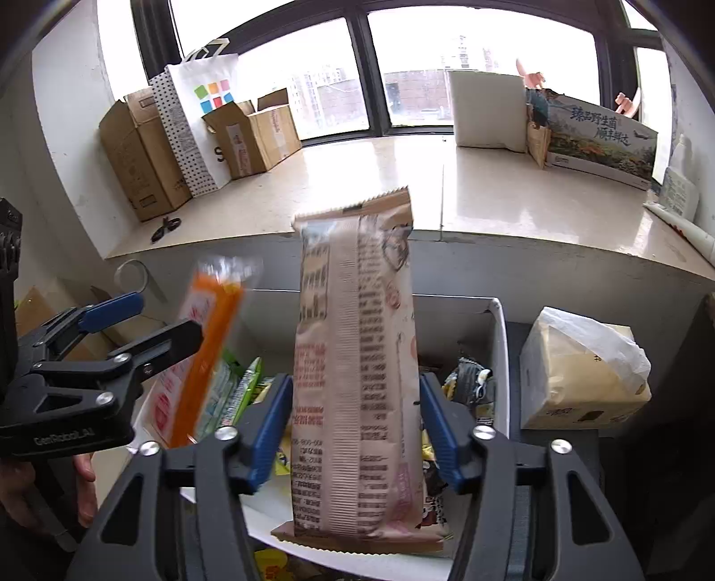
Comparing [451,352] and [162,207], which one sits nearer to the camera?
[451,352]

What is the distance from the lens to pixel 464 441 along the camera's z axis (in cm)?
6.9

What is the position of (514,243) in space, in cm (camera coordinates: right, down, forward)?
(16.8, -6.8, 24.3)

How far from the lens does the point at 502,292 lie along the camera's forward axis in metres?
0.289

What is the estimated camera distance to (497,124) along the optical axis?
16.30 inches

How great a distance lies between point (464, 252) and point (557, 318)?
0.405 feet

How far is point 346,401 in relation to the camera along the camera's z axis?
88 mm

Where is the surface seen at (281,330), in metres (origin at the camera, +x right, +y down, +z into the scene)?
(-0.080, 0.024, 0.306)

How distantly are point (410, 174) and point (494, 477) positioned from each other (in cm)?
43.6

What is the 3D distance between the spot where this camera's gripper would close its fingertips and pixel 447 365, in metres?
0.165

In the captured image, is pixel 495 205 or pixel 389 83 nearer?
pixel 495 205

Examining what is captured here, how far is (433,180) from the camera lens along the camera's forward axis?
367 mm

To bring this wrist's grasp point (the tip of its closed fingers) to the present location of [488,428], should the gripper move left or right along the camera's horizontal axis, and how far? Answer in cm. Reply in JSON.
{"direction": "right", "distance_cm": 4.2}

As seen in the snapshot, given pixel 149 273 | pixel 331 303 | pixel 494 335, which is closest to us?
pixel 331 303

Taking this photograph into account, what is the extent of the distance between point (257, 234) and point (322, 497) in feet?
1.107

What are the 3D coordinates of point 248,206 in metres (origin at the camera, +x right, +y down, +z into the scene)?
(-0.185, -0.184, 0.441)

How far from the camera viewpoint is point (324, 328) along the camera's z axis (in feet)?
0.335

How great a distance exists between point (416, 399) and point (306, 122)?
0.896 meters

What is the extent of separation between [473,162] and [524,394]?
15.43 inches

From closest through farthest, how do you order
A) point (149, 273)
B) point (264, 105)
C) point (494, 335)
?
1. point (494, 335)
2. point (149, 273)
3. point (264, 105)

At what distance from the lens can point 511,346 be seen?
0.959ft

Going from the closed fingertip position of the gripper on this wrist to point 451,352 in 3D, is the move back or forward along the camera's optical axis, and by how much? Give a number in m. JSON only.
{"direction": "forward", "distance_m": 0.121}

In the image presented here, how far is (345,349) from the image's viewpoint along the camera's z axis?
0.097m

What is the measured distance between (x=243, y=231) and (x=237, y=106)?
38.3 centimetres

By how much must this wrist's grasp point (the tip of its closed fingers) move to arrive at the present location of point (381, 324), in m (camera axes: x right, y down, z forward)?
(0.010, -0.031, -0.030)

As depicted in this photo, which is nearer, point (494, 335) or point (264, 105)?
point (494, 335)

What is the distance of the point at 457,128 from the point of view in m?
0.461
